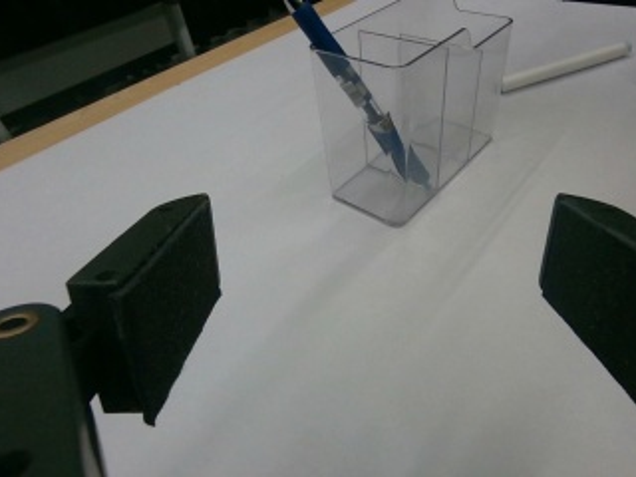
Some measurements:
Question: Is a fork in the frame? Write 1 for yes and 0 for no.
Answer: 0

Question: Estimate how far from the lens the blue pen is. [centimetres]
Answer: 22.2 cm

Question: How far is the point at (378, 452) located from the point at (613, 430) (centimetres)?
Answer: 9.4 cm

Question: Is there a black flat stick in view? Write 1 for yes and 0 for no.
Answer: 0

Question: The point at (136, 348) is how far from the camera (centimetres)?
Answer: 7.3 cm

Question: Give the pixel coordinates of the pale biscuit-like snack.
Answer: I don't see a pale biscuit-like snack.

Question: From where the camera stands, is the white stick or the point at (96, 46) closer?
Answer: the white stick

